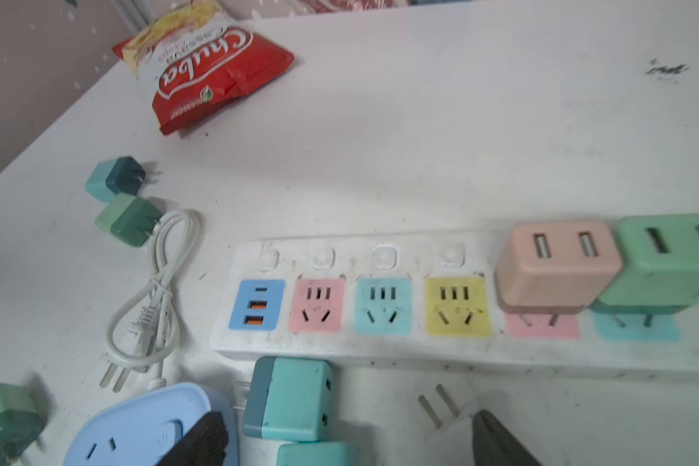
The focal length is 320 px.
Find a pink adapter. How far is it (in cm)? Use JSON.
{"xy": [556, 261], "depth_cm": 13.5}
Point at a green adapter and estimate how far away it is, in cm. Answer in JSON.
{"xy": [678, 256], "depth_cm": 12.5}
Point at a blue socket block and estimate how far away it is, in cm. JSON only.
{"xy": [127, 455], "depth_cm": 18.0}
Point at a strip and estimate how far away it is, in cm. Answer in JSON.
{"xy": [385, 354], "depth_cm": 17.9}
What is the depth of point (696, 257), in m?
0.123
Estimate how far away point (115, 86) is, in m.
0.518
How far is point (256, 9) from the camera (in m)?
0.561
